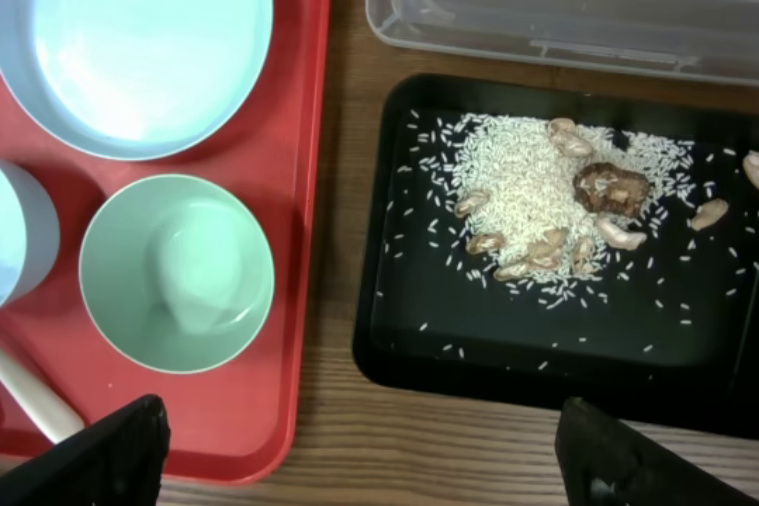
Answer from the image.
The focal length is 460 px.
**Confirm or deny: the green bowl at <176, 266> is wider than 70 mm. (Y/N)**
Y

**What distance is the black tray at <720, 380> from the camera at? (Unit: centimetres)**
Its depth is about 30.1 cm.

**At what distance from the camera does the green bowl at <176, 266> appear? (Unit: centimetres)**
About 31.4 cm.

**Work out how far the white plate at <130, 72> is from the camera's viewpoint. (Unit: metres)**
Somewhere near 0.302 m.

